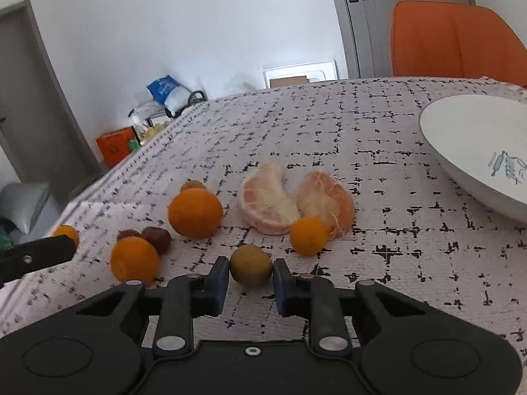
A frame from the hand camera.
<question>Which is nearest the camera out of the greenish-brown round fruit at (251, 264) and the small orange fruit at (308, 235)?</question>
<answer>the greenish-brown round fruit</answer>
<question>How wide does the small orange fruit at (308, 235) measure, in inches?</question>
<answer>1.0 inches or so.</answer>
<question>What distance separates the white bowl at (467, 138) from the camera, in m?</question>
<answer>Looks like 0.208 meters.</answer>
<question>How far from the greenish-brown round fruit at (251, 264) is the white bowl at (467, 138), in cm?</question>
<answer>The distance is about 24.3 centimeters.</answer>
